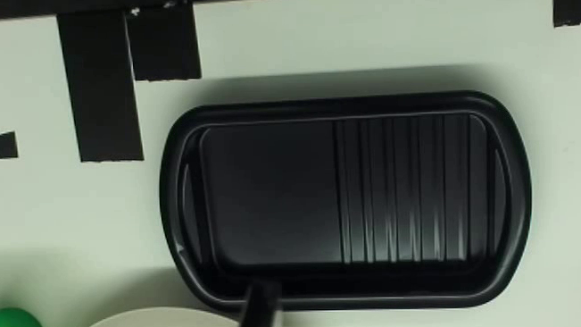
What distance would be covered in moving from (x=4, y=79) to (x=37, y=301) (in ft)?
0.584

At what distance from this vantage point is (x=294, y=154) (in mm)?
473

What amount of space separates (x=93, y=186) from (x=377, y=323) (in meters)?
0.242

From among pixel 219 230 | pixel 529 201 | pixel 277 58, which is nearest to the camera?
pixel 529 201

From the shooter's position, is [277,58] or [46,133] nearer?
[277,58]

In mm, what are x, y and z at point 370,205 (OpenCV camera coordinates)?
(59, 31, 474)

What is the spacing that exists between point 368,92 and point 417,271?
135 millimetres

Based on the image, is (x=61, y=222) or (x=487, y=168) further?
(x=61, y=222)

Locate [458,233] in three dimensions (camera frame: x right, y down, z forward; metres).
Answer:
(0.122, 0.051, 0.466)

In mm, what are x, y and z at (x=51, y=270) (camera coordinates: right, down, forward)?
(-191, 86, 531)

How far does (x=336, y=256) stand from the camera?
1.597ft

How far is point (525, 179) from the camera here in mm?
427

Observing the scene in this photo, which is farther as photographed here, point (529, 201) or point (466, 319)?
point (466, 319)

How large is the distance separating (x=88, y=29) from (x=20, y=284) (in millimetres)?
214

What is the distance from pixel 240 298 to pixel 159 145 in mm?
128

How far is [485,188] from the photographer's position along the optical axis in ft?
1.498

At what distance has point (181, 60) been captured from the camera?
0.476m

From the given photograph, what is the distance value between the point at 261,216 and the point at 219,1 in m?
0.155

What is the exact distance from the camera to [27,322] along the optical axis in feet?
1.733

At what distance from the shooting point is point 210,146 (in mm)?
481

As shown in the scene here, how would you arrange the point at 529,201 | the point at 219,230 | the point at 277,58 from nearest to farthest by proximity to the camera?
the point at 529,201 < the point at 277,58 < the point at 219,230

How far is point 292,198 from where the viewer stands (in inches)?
18.96

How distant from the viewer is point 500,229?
445 mm
